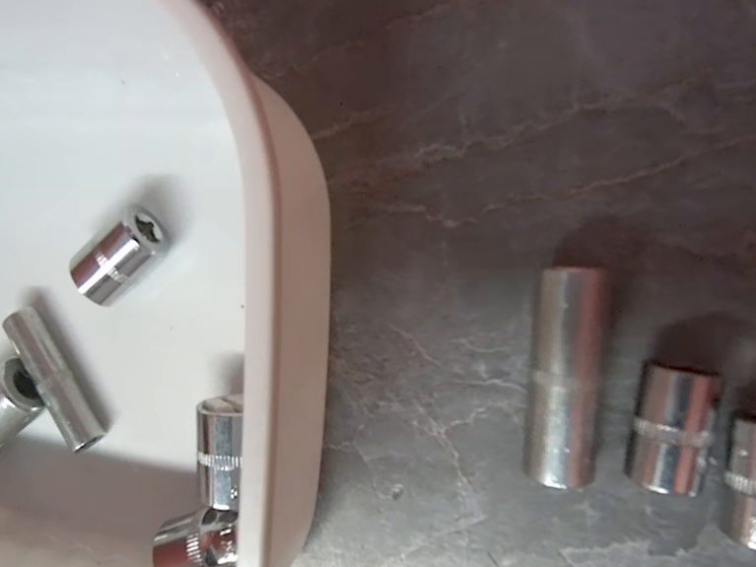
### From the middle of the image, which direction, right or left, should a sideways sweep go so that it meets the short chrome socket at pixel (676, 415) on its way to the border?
right

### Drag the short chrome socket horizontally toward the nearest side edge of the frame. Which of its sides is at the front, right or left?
right

